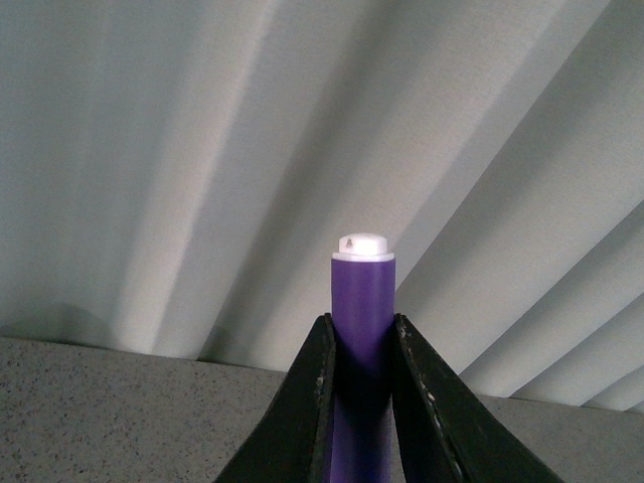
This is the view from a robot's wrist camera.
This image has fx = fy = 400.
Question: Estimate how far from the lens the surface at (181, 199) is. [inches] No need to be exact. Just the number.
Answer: 11

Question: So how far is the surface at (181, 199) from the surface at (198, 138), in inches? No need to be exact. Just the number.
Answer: 2

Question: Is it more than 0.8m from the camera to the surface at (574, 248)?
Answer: no

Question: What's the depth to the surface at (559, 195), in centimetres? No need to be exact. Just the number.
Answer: 36

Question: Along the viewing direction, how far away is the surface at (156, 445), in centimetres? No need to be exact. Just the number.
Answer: 31

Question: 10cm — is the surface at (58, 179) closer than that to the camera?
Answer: no

